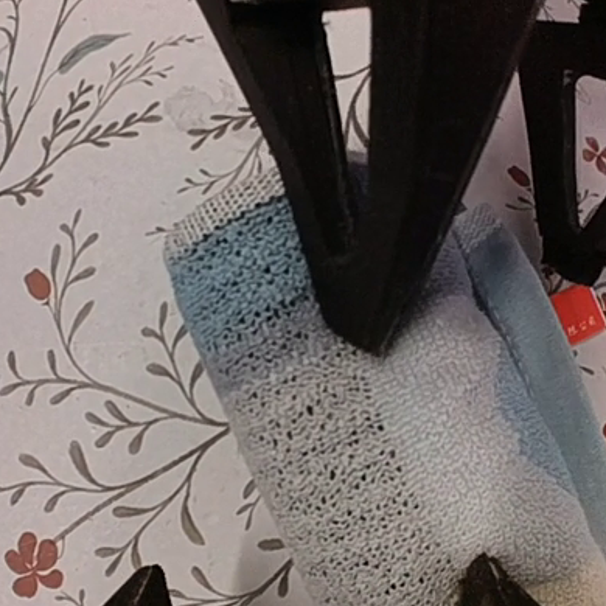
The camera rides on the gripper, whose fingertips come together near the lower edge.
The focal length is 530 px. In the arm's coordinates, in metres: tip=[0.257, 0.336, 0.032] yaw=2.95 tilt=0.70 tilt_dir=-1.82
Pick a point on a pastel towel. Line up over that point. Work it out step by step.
Pastel towel: pixel (404, 463)
Going straight down, the gripper lands at: (315, 590)
Gap right in the picture ≈ 0.015 m
Gap up in the picture ≈ 0.025 m
Picture right, in the arm's axes = (cos(yaw), sin(yaw)) = (cos(2.95), sin(2.95)) = (-0.982, 0.190)
Picture up, in the arm's axes = (-sin(yaw), cos(yaw)) = (-0.190, -0.982)
Move = gap right × picture right + gap up × picture up = 0.015 × (-0.982, 0.190) + 0.025 × (-0.190, -0.982) = (-0.019, -0.022) m
Target = tip + move = (0.257, 0.336) + (-0.019, -0.022) = (0.238, 0.314) m
Distance to move = √((-0.019)² + (-0.022)²) = 0.029 m
Lined up before the move (within 0.02 m)? 0.029 ≥ 0.02, so no
